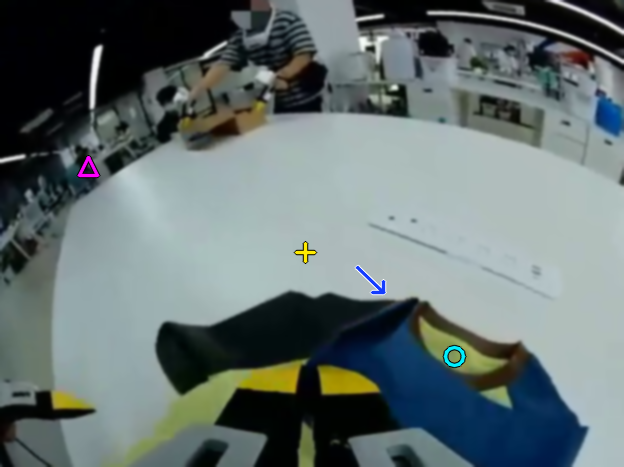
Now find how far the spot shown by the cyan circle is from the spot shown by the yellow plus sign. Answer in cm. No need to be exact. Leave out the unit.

23

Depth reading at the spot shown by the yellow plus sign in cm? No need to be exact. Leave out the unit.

36

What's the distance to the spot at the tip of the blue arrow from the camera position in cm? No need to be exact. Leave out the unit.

28

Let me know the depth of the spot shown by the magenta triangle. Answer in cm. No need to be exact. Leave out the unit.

346

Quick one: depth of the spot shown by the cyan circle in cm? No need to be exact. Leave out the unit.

19

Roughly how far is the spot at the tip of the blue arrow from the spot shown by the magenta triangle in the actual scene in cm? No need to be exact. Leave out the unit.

555

